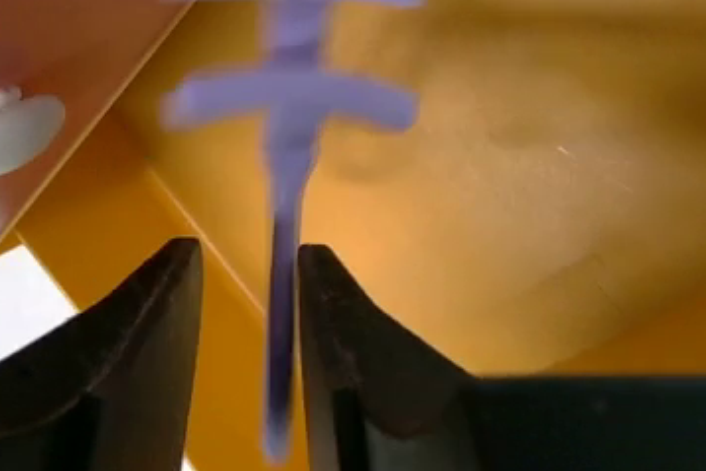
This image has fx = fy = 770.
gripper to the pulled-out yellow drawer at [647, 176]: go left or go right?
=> right
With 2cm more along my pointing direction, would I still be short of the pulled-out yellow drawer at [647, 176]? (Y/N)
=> Y
